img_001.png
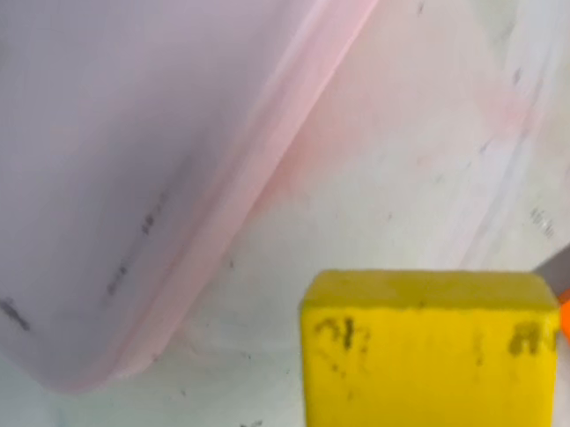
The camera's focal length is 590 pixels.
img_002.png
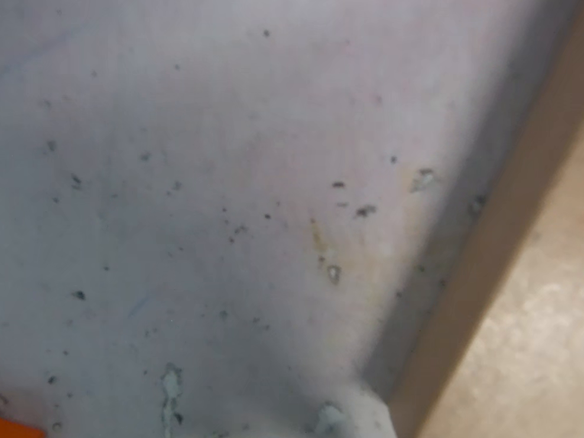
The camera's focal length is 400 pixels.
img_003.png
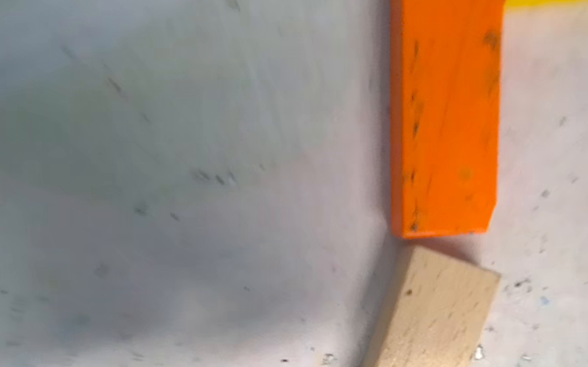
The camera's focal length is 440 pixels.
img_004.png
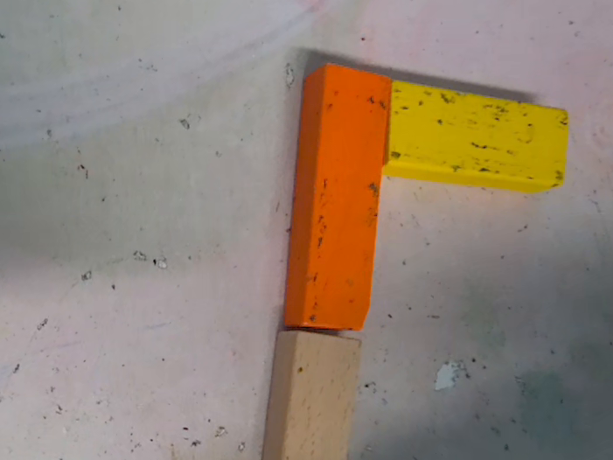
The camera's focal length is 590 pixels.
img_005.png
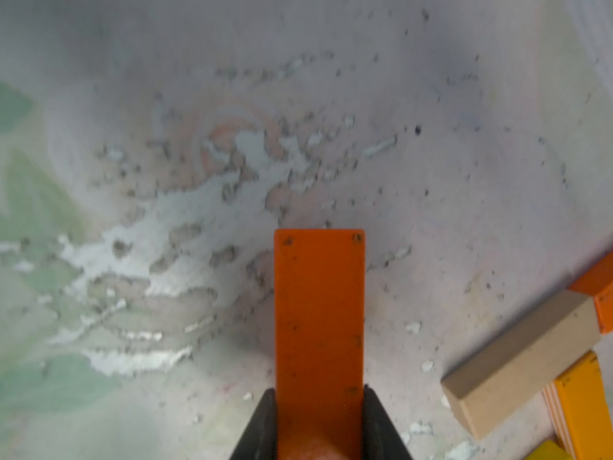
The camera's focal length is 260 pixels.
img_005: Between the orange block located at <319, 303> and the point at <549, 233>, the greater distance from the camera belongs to the point at <549, 233>.
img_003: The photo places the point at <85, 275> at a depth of 14 centimetres.
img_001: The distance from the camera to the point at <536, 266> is 16 centimetres.
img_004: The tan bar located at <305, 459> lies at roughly 22 centimetres from the camera.
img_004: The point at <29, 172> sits 19 centimetres from the camera.
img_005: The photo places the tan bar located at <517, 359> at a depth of 12 centimetres.
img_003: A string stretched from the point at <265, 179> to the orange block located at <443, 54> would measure 6 centimetres.
